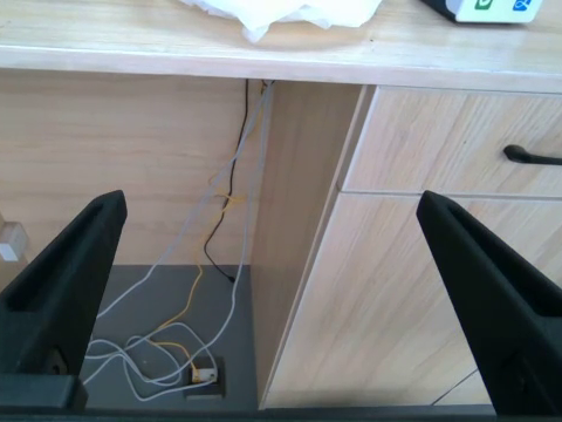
**i need the depth for the cabinet at pixel [434, 152]**
418 mm

**Relative to the camera, is the surface at [97, 186] nearer than the surface at [86, 271]?**
No

**How far back from the lens is the surface at [552, 138]?**
423 mm

